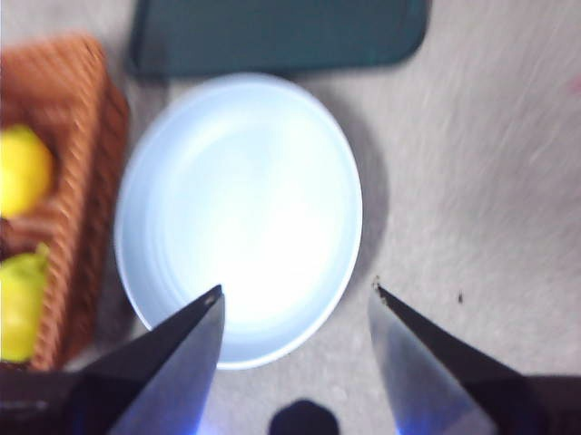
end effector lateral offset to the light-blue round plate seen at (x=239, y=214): Left by 4.5 cm.
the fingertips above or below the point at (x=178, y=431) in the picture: Above.
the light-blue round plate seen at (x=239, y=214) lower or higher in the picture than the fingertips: Higher.
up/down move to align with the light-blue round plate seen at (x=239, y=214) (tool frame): Down by 3.9 cm.
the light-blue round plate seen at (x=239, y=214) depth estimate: 31.2 cm.
